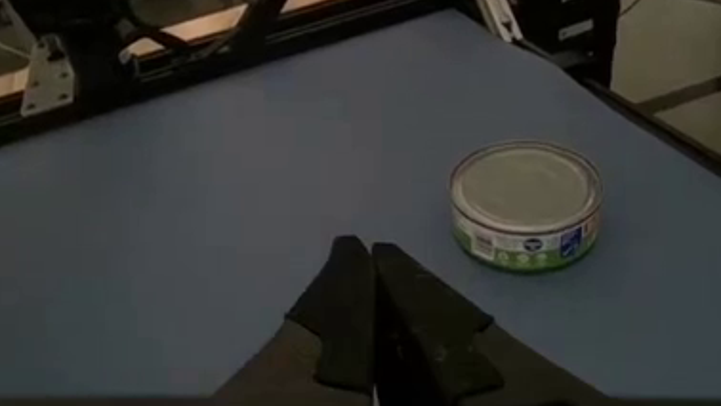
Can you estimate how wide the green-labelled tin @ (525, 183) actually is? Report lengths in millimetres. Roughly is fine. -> Close to 78mm.
